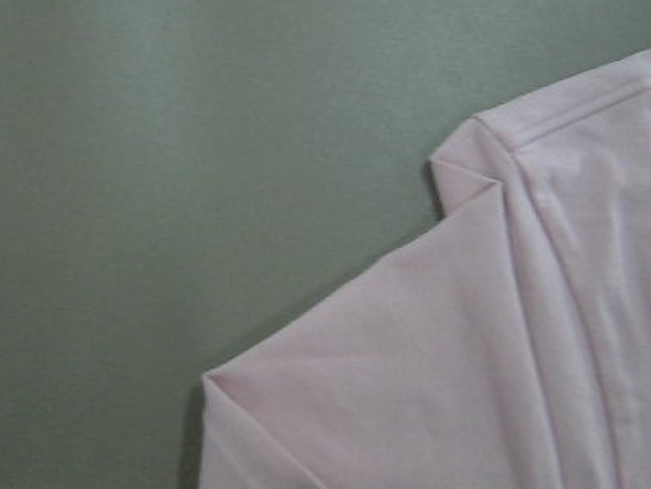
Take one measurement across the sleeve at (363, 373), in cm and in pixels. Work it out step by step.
Real size ~ 9.6 cm
Endpoints: (208, 373), (537, 373)
Size in pixels = 537 - 208 = 329 px
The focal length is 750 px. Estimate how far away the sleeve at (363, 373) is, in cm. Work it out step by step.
Depth = focal length * real size / size in pixels = 750 * 9.6 / 329 = 21.9 cm
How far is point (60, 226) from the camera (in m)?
0.210
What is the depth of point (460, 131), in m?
0.247
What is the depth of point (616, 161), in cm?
25.4
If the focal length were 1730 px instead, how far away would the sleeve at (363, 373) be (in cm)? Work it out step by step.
Depth = focal length * real size / size in pixels = 1730 * 9.6 / 329 = 50.5 cm
